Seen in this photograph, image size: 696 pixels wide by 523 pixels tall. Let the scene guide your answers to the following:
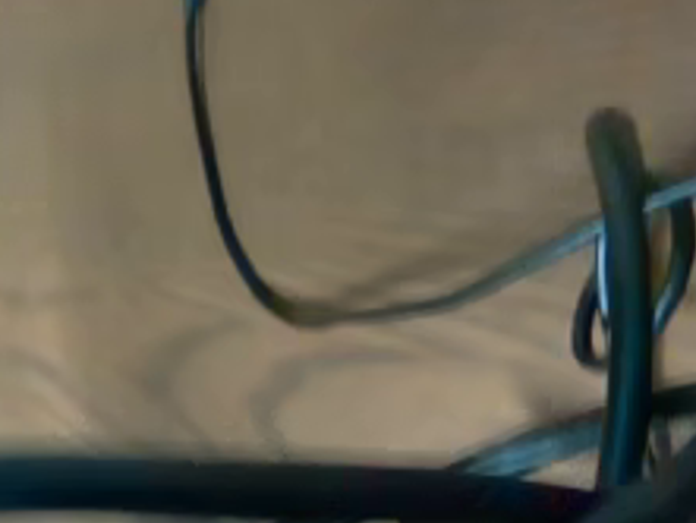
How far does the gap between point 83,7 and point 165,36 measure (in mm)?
95

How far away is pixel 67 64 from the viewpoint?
1.781 feet

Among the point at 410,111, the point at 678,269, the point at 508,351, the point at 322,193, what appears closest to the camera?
the point at 678,269

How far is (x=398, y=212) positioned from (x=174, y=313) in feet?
0.532

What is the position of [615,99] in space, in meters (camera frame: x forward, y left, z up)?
(0.271, -0.063, 0.038)

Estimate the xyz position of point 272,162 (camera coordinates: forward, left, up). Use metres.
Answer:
(0.392, 0.030, 0.037)

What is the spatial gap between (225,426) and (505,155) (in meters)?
0.189

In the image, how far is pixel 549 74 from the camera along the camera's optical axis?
0.287 m

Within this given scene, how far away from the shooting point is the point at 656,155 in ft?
0.860

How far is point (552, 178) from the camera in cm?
28.7

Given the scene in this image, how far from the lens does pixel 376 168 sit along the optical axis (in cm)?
34.3

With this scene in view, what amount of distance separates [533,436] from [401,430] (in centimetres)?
5.7

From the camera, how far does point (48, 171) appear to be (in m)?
0.574

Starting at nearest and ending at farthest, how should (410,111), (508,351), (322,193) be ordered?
(508,351) → (410,111) → (322,193)

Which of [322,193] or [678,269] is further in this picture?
[322,193]

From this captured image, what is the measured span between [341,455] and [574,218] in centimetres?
13.0

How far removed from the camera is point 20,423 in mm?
646

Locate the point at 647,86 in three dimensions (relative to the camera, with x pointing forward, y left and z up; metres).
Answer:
(0.264, -0.068, 0.040)

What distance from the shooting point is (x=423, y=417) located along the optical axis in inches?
13.05

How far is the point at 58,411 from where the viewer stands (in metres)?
0.585

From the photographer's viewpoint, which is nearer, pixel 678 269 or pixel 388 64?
pixel 678 269

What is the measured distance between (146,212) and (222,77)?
0.291ft

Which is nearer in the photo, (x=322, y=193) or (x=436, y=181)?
(x=436, y=181)
